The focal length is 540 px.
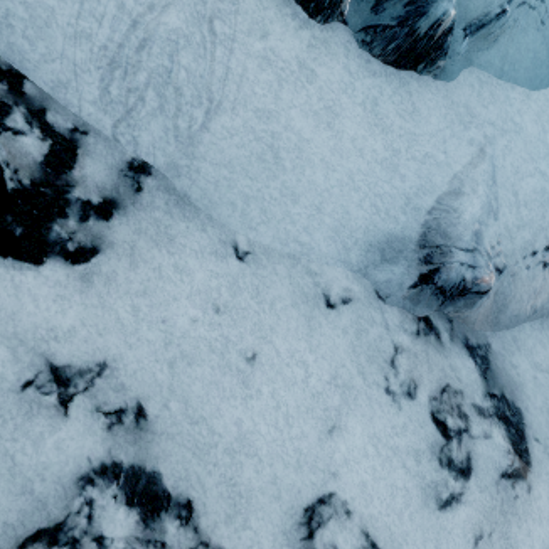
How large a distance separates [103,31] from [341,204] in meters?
3.15

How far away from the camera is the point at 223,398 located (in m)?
5.26

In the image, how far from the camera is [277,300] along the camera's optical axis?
19.8 ft

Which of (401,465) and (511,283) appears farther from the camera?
(511,283)

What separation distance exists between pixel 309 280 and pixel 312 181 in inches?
47.4

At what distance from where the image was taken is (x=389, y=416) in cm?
615

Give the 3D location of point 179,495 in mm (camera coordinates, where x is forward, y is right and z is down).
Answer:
(4578, -840, 1968)

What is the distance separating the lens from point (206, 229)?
5.87m

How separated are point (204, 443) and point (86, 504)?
1.21m

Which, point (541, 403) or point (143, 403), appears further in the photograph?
point (541, 403)

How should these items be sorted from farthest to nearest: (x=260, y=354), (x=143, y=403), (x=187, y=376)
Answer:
(x=260, y=354) > (x=187, y=376) > (x=143, y=403)

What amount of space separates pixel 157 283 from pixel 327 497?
9.12 feet

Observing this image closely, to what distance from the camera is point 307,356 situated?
19.5ft

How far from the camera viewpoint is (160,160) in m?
5.81

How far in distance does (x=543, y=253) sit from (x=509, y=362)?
1.87 metres

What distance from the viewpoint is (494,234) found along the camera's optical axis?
781 centimetres

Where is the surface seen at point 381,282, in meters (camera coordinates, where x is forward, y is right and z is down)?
(6.76, 1.34, 0.13)

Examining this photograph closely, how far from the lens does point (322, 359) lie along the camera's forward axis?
19.8 ft

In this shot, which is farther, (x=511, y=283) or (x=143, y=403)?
(x=511, y=283)

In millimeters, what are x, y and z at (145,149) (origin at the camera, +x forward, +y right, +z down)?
(5744, -1329, -1260)

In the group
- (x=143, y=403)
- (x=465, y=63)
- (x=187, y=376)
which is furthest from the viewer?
(x=465, y=63)

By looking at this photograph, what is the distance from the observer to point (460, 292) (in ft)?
23.9

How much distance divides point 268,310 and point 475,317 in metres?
3.43
